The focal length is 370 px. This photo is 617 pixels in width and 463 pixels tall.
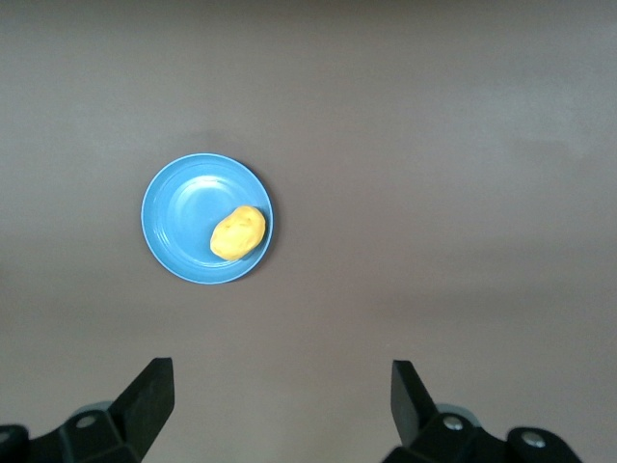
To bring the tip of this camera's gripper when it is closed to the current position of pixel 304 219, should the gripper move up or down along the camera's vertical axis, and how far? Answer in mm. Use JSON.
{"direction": "up", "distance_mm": 81}

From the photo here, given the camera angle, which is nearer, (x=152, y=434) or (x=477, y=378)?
(x=152, y=434)

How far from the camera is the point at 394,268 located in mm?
595

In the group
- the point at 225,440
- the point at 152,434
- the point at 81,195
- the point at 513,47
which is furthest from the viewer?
the point at 225,440

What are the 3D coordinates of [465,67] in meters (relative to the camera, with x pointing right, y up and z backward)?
(0.229, 0.247, -0.550)

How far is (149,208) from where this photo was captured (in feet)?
1.86

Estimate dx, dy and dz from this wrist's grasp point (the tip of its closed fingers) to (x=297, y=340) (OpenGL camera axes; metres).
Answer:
(-0.011, -0.116, -0.450)

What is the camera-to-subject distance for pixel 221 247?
53.8 cm

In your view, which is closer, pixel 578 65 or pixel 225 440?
pixel 578 65

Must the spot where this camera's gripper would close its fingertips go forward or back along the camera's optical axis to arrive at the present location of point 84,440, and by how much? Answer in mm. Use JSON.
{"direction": "back", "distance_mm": 66}

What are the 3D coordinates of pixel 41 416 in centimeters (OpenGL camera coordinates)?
(-46.5, -31.7, -63.9)

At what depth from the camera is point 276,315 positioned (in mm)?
608

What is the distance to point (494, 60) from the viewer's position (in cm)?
54.8

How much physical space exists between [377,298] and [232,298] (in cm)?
23.4

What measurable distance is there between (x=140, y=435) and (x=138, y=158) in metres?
0.53

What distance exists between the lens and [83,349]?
2.037 feet

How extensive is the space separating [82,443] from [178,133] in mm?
535

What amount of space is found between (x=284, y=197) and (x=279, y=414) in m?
0.37

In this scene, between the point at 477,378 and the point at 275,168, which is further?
the point at 477,378

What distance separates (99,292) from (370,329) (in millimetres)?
447

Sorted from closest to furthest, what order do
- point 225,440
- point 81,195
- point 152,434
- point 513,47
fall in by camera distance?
point 152,434, point 513,47, point 81,195, point 225,440

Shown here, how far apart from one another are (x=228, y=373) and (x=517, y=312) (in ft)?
1.60

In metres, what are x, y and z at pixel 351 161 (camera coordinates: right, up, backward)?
(0.062, 0.109, -0.572)

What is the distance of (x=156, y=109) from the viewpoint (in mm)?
564

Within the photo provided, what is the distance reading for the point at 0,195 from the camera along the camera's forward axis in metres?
0.58

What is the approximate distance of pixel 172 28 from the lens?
1.795ft

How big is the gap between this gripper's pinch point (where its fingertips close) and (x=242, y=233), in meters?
0.39
